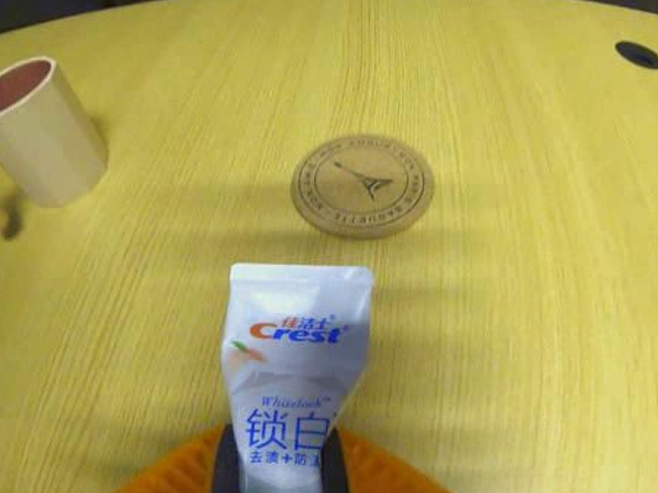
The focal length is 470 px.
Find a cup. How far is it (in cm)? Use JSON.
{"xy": [22, 111], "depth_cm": 26.4}
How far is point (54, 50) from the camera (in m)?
0.524
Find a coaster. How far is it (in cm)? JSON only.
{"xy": [361, 177], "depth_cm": 30.2}
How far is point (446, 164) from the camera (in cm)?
29.9
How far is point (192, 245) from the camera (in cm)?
29.1
